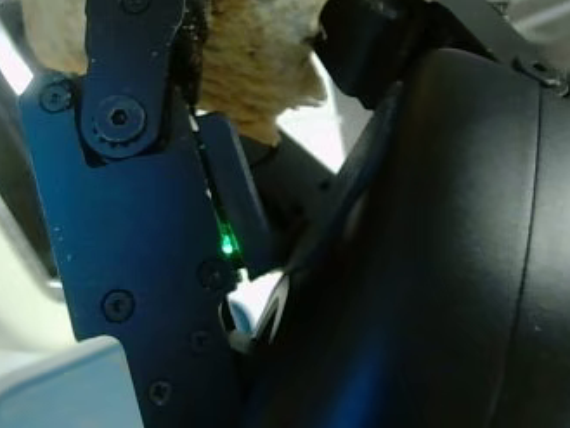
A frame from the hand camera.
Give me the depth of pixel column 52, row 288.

Measured from the camera, pixel column 52, row 288 is 22.4 cm away.

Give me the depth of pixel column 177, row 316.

Measured from the camera, pixel column 177, row 316 is 7.1 cm away.

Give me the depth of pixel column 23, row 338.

Measured from the camera, pixel column 23, row 338 is 21.7 cm away.

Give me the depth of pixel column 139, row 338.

Measured from the camera, pixel column 139, row 338 is 7.0 cm away.

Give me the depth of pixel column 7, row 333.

Measured from the camera, pixel column 7, row 333 is 21.5 cm away.

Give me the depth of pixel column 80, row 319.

Measured from the camera, pixel column 80, row 319 is 7.0 cm away.

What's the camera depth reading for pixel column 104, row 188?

The camera sees pixel column 104, row 188 at a depth of 7.1 cm.

